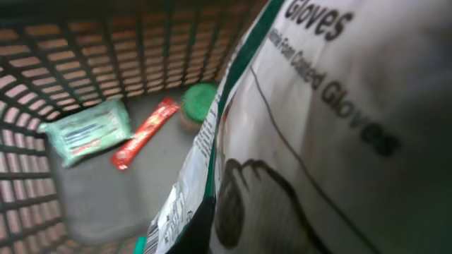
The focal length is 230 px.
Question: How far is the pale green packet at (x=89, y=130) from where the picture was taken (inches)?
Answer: The pale green packet at (x=89, y=130) sits about 14.6in away.

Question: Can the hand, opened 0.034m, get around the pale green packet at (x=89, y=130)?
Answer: No.

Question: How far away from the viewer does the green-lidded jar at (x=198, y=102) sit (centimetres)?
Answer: The camera is 38.1cm from the green-lidded jar at (x=198, y=102).

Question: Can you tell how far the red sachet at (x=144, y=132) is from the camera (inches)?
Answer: About 16.4in.

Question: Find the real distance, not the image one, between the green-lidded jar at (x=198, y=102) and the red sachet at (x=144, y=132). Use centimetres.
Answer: approx 12.0cm

